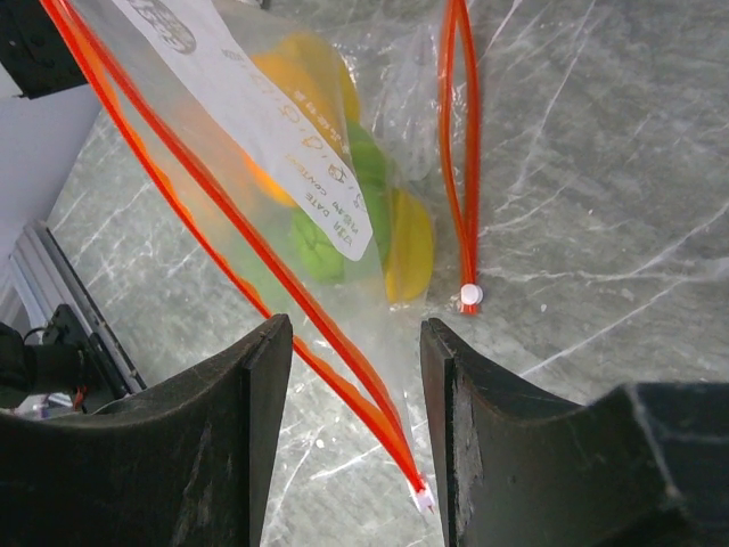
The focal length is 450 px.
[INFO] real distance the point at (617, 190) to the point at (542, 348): 0.121 metres.
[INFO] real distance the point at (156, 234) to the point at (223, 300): 0.153 metres.
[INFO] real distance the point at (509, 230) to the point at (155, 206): 0.443 metres.
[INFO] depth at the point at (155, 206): 0.564 metres.
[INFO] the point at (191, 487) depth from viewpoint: 0.068 metres.
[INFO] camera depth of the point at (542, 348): 0.319 metres.
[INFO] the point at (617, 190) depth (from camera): 0.309 metres.
